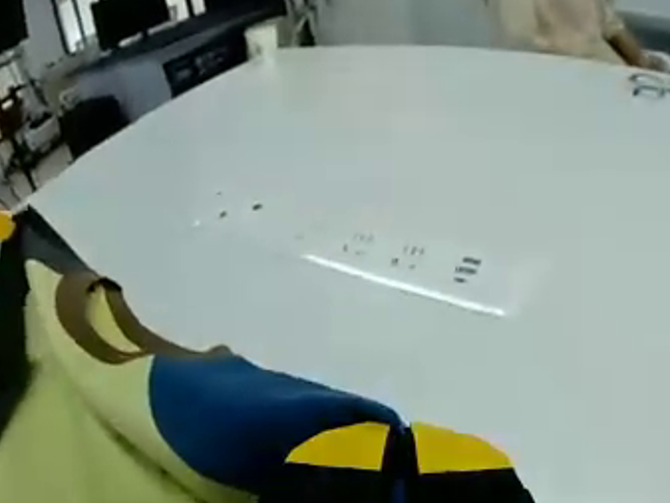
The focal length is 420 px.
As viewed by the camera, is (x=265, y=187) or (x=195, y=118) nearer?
(x=265, y=187)

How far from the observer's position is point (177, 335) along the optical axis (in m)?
0.285

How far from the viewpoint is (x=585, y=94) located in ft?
1.566

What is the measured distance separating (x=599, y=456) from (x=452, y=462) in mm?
137

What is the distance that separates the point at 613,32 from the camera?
0.959 m

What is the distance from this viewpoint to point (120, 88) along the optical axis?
2129mm

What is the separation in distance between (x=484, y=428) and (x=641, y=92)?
1.844ft

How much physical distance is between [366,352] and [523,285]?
0.112 metres

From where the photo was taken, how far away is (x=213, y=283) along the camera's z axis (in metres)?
0.321

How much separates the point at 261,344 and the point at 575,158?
0.336 m

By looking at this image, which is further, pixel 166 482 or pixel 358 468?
pixel 166 482

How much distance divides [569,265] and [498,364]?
0.099 m

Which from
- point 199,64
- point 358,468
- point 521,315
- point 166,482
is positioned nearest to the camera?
point 358,468

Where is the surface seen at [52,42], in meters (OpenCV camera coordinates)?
(-4.161, -2.858, 4.476)

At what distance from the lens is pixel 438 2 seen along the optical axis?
2056 mm

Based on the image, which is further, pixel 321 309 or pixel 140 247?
pixel 140 247

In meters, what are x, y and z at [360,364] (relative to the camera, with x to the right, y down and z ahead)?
(0.014, 0.066, 0.239)

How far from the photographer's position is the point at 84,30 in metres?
4.407

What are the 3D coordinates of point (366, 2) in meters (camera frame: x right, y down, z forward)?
(0.154, -1.459, 2.165)

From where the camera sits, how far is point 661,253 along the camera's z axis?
0.243 meters

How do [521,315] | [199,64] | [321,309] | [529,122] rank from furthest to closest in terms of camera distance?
[199,64]
[529,122]
[321,309]
[521,315]

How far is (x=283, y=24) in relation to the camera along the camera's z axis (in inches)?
89.64

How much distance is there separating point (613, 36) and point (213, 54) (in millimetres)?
1956
